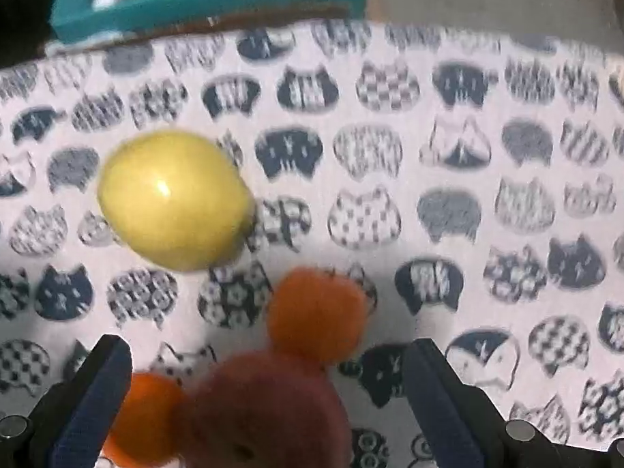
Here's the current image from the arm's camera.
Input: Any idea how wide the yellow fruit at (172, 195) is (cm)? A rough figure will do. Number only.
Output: 8
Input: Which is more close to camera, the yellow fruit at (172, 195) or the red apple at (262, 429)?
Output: red apple
